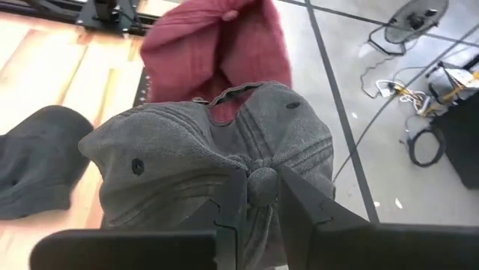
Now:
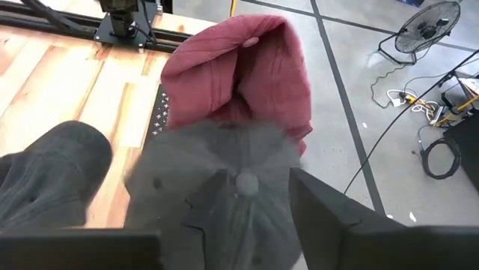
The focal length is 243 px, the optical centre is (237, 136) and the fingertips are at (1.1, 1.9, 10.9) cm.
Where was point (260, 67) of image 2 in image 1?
[240, 43]
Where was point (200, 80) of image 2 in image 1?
[181, 55]
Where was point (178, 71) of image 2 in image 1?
[157, 44]
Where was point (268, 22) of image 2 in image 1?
out of view
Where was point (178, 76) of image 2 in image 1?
[158, 49]
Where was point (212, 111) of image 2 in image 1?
[193, 87]
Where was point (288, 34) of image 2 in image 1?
[266, 7]
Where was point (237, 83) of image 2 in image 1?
[219, 61]
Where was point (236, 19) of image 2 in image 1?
out of view
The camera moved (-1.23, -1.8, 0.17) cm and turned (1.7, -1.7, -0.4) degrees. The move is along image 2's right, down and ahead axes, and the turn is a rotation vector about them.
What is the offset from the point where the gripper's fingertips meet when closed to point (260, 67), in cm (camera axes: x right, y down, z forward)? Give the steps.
In image 1: (240, 43)
Lens distortion: small
Corrected for the turn = (240, 43) rotated by (-1.7, 1.7, 0.4) degrees = (248, 51)
Parallax in y = 51 − 67 = -16 px
Pixels from centre = 51 − 136 = -85 px
Depth = (focal length × move down − pixels from centre × move ahead) ÷ parallax = (243 × (-1.8) − (-85) × 0.17) ÷ (-16) = (-437.4 − (-14.45)) ÷ (-16) = -422.95 ÷ (-16) = 26.4 cm
Right of the camera = (x − centre x) × depth ÷ focal length = (260 − 237) × 26.4 ÷ 243 = 2.5 cm
Down from the camera = (y − centre y) × depth ÷ focal length = (67 − 136) × 26.4 ÷ 243 = -7.5 cm
From the fingertips = (right, down, depth) − fingertips = (2.5, -7.5, 26.4) − (1.1, 1.9, 10.9) = (1.4, -9.4, 15.5) cm
Between the fingers? no
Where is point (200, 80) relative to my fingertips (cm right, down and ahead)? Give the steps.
In image 1: (181, 55)
Lens distortion: small
Corrected for the turn = (181, 55) rotated by (-1.7, 1.7, 0.4) degrees = (190, 63)
Parallax in y = 63 − 80 = -17 px
Pixels from centre = 63 − 136 = -73 px
Depth = (focal length × move down − pixels from centre × move ahead) ÷ parallax = (243 × (-1.8) − (-73) × 0.17) ÷ (-17) = (-437.4 − (-12.41)) ÷ (-17) = -424.99 ÷ (-17) = 25.0 cm
Right of the camera = (x − centre x) × depth ÷ focal length = (200 − 237) × 25.0 ÷ 243 = -3.8 cm
Down from the camera = (y − centre y) × depth ÷ focal length = (80 − 136) × 25.0 ÷ 243 = -5.8 cm
From the fingertips = (right, down, depth) − fingertips = (-3.8, -5.8, 25.0) − (1.1, 1.9, 10.9) = (-4.9, -7.7, 14.1) cm
Between the fingers? no
